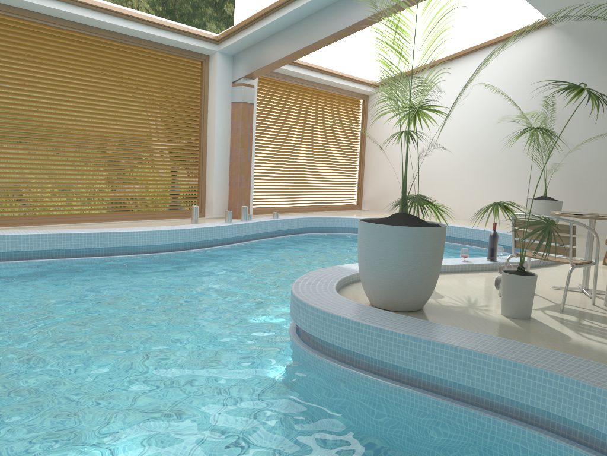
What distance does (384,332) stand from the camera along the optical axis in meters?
3.18

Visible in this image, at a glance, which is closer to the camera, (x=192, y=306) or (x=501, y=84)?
(x=192, y=306)

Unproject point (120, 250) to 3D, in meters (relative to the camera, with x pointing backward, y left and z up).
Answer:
(-7.06, 2.45, -0.31)

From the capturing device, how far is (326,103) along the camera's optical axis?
12.9 metres

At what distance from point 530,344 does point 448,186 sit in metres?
9.63

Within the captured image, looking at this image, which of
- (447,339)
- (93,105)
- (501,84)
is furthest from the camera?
(501,84)

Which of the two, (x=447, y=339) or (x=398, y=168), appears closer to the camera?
(x=447, y=339)

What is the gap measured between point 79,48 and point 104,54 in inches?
16.7

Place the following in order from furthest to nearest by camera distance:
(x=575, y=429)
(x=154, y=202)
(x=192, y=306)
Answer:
1. (x=154, y=202)
2. (x=192, y=306)
3. (x=575, y=429)

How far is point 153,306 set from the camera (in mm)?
4653

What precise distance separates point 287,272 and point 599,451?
14.0ft

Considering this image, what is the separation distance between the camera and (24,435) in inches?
94.4

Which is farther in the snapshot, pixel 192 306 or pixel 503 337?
pixel 192 306

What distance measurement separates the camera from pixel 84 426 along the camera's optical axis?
2.50m

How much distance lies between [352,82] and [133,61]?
5751 millimetres

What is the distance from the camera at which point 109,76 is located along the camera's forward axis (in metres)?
8.57

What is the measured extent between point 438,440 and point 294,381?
94 cm

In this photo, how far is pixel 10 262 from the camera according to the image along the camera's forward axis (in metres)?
6.24

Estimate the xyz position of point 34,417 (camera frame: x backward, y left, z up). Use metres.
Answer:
(-2.57, 1.31, -0.92)

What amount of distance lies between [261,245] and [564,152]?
6.73 m

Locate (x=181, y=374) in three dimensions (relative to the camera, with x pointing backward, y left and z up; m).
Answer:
(-3.18, 0.74, -0.88)

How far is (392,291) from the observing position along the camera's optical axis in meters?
3.78

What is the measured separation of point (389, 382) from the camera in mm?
3195
